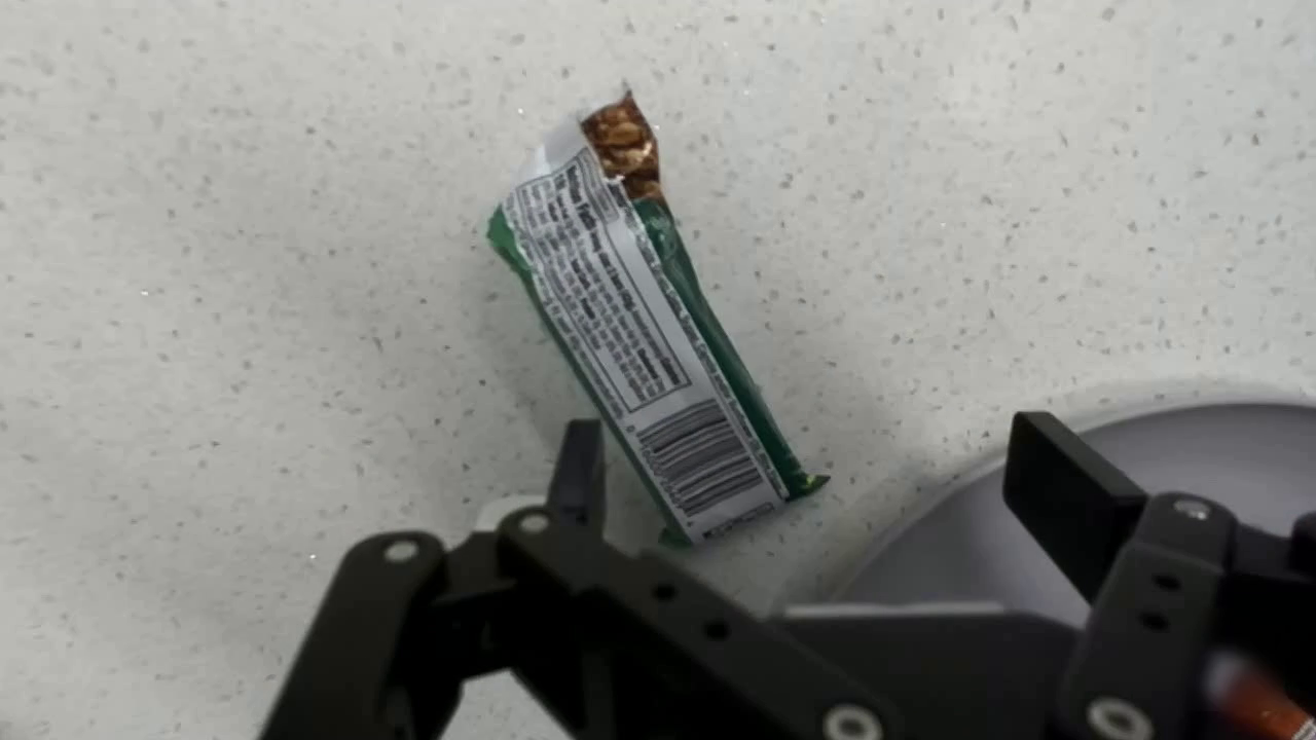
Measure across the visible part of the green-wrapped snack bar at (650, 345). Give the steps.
True span: about 12.1 cm
Opposite edges: (547, 138), (739, 522)
Apparent span = sqrt((739 - 547)^2 + (522 - 138)^2) = 429 px
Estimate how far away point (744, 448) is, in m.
0.210
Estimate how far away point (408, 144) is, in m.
0.201
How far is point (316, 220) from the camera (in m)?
0.208
